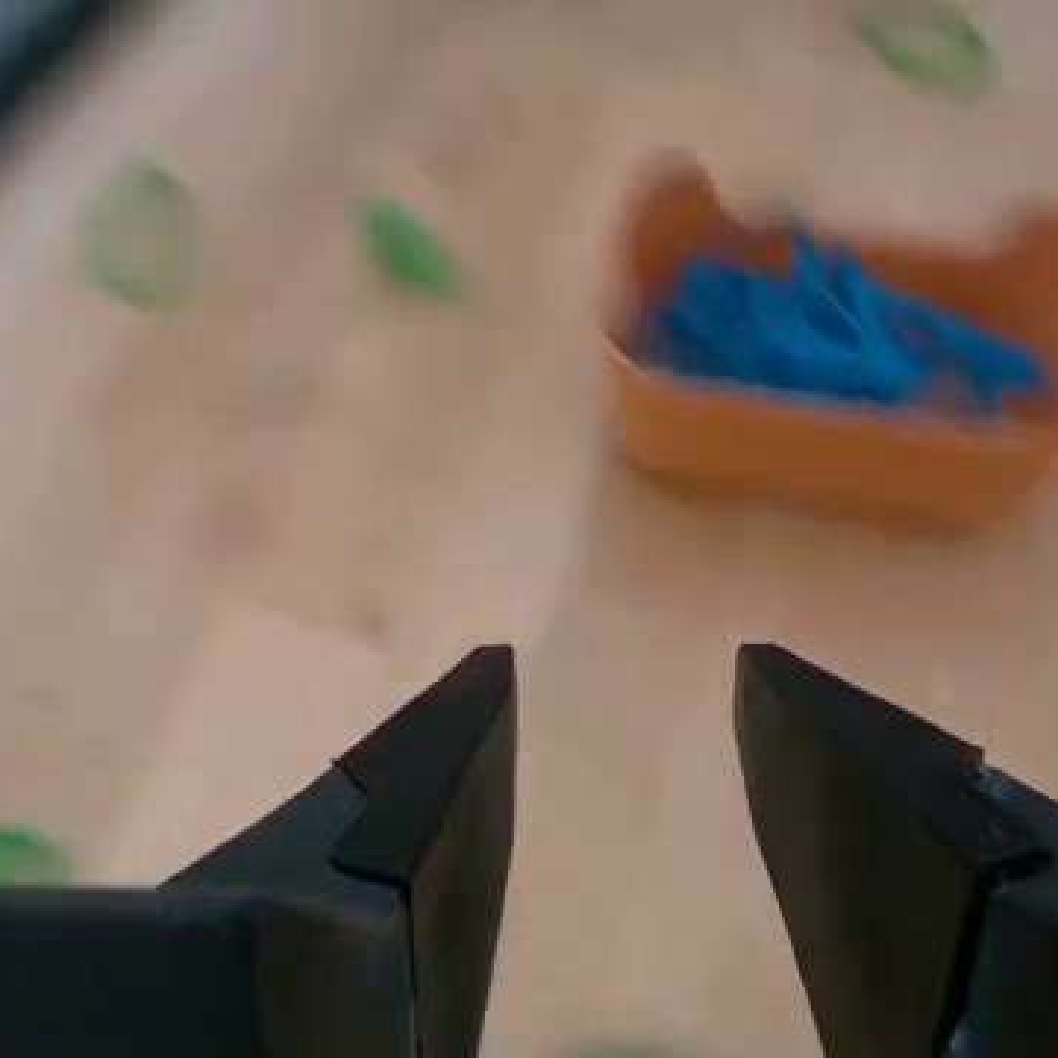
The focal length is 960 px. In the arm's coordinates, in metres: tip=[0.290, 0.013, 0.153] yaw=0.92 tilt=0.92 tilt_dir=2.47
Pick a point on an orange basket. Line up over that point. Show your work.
Orange basket: at (921, 468)
Going straight down, the gripper lands at: (565, 953)
Offset right in the picture ≈ 0.105 m
Offset up in the picture ≈ 0.126 m
Picture right, in the arm's axes = (cos(yaw), sin(yaw)) = (cos(0.92), sin(0.92)) = (0.606, 0.796)
Picture up, in the arm's axes = (-sin(yaw), cos(yaw)) = (-0.796, 0.606)
Move = offset right × picture right + offset up × picture up = 0.105 × (0.606, 0.796) + 0.126 × (-0.796, 0.606) = (-0.037, 0.160) m
Goal = tip + move = (0.290, 0.013) + (-0.037, 0.160) = (0.253, 0.173) m
Length of the move = √((-0.037)² + 0.160²) = 0.164 m
Lined up before the move (within 0.02 m)? 0.164 ≥ 0.02, so no
